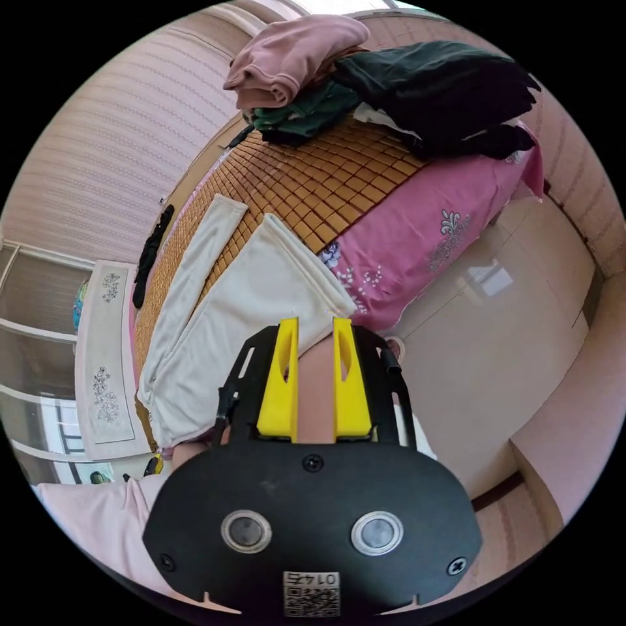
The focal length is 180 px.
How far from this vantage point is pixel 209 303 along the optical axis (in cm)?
34.4

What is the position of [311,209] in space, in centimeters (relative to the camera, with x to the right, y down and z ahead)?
(-0.5, -17.4, 26.0)

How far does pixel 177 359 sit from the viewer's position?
0.405m

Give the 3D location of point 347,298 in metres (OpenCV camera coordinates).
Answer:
(0.040, -0.026, 0.218)

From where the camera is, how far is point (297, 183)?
284mm

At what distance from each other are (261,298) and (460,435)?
76.7 centimetres

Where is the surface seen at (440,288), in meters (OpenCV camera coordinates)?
(0.444, -0.109, 0.550)

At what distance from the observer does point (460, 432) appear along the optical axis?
448 mm

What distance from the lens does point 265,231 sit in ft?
0.930

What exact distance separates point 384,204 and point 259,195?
27.0 centimetres

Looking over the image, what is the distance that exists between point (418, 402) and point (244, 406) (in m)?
0.673

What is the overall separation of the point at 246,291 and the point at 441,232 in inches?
12.20

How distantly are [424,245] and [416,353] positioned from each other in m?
0.477

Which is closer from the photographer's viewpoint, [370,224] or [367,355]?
[367,355]

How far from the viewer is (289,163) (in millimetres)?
307

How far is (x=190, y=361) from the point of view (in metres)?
0.371

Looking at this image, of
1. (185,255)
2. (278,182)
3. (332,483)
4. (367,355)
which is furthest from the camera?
(185,255)

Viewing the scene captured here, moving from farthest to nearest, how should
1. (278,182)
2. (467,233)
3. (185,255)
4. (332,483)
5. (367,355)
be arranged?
(185,255), (278,182), (467,233), (367,355), (332,483)

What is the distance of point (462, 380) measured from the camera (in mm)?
479

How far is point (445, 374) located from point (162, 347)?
3.057ft

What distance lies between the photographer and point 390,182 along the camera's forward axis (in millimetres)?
198

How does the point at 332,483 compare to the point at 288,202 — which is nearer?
the point at 332,483

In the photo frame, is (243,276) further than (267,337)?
Yes
